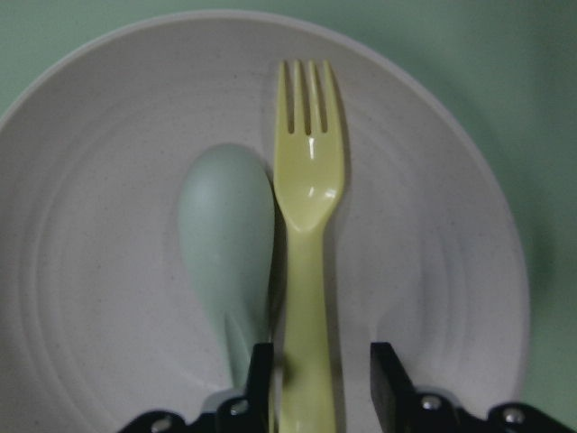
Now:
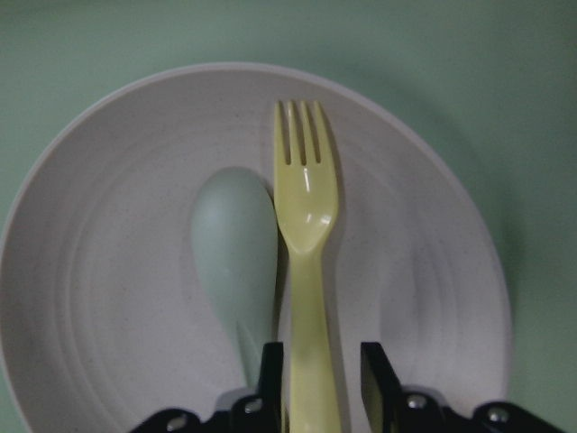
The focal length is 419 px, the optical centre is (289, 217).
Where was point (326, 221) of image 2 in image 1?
[331, 195]
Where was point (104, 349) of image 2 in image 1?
[72, 333]
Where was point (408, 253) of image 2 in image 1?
[416, 236]
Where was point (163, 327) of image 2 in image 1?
[141, 310]
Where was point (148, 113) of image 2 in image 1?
[135, 67]
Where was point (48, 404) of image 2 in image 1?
[5, 393]
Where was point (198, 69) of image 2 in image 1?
[196, 16]
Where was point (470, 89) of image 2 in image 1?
[489, 62]
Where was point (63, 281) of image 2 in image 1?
[29, 255]
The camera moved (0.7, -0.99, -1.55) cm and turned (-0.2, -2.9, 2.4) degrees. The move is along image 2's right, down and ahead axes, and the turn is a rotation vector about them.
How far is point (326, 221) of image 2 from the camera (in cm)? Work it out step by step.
In image 1: (331, 195)
Lens distortion: small
With the camera's turn undone = (331, 195) rotated by (0.2, 2.9, -2.4) degrees = (352, 191)
Shift in y = 191 - 221 = -30 px
Pixels from centre = 191 - 217 = -26 px
Depth = (focal length * move down - pixels from centre * move ahead) / shift = (419 * (-0.99) - (-26) * (-1.55)) / (-30) = (-414.81 - 40.3) / (-30) = -455.11 / (-30) = 15.2 cm
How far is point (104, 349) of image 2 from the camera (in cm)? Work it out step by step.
In image 1: (72, 333)
Lens distortion: small
With the camera's turn undone = (72, 333) rotated by (0.2, 2.9, -2.4) degrees = (103, 337)
Shift in y = 337 - 349 = -12 px
Pixels from centre = 337 - 217 = 120 px
Depth = (focal length * move down - pixels from centre * move ahead) / shift = (419 * (-0.99) - 120 * (-1.55)) / (-12) = (-414.81 - (-186)) / (-12) = -228.81 / (-12) = 19.1 cm
